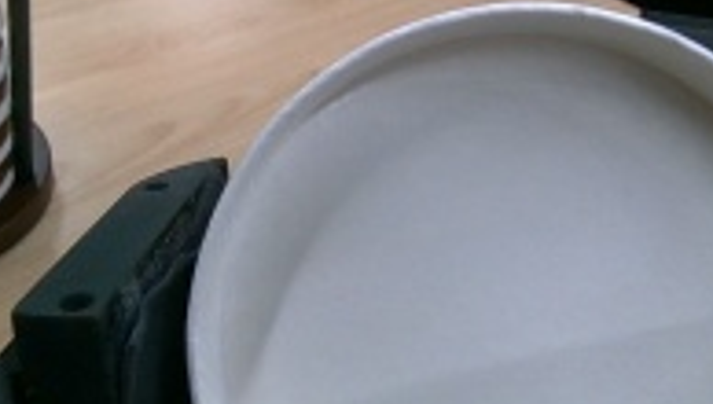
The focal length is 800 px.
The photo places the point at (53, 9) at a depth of 41.3 centimeters.
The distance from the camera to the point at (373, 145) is 8.7 centimeters.
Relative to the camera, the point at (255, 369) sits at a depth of 8.6 centimeters.
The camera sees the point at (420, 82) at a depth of 8.6 centimeters.
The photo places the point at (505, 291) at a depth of 8.5 centimeters.
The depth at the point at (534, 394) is 8.3 centimeters.
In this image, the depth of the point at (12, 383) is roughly 7.8 centimeters.
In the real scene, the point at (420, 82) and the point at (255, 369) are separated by 3.5 centimeters, point to point.
